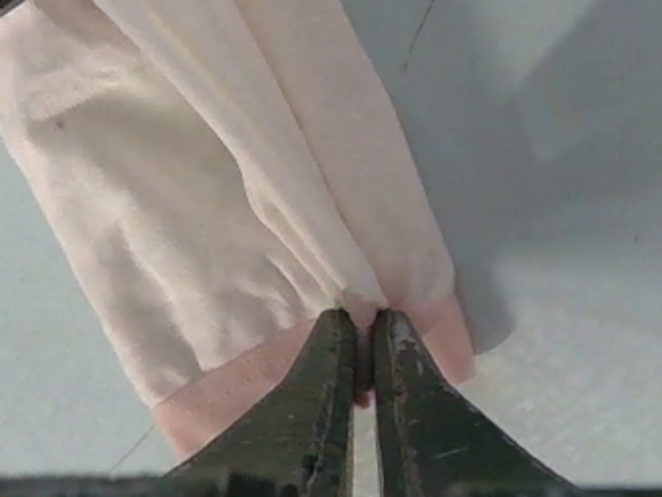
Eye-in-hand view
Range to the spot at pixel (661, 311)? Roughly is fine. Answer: 14 centimetres.
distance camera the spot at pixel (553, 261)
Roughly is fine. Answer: 14 centimetres.
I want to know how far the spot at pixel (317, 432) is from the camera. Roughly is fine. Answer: 9 centimetres.
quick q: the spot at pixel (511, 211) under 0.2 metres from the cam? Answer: Yes.
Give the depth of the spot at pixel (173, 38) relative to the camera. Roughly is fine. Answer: 14 centimetres.
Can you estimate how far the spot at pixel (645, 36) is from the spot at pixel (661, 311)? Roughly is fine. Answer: 4 centimetres.
